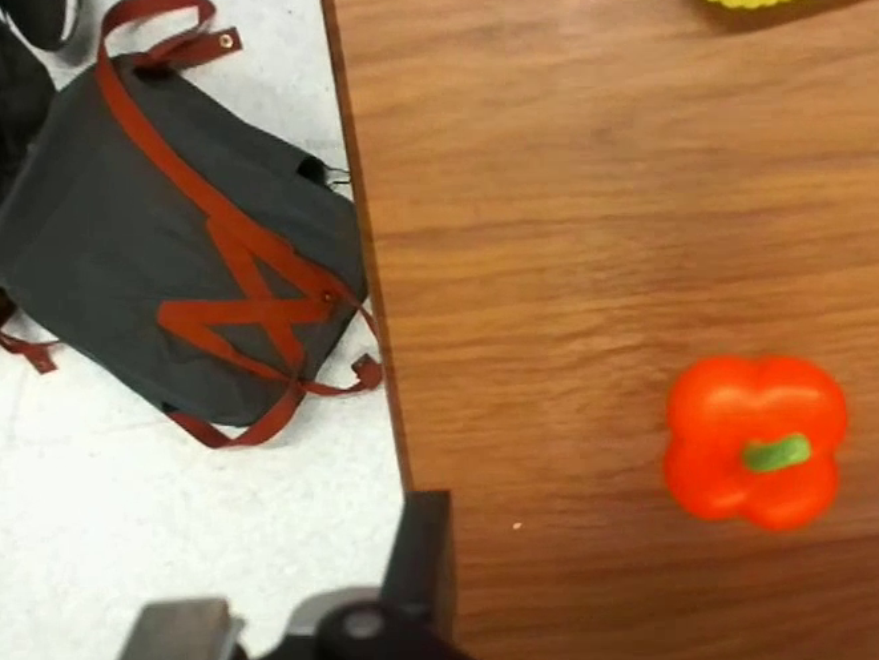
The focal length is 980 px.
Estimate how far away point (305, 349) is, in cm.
102.5
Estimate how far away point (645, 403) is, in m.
0.317
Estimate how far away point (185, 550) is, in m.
1.173
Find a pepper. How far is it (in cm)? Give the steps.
Position in the image: (757, 418)
Edges: (671, 436), (837, 446)
Apparent size = √((837 - 671)² + (446 - 436)²) = 166 px
Actual size ≈ 4.3 cm
Depth = focal length × actual size / apparent size = 980 × 4.3 / 166 = 25.4 cm
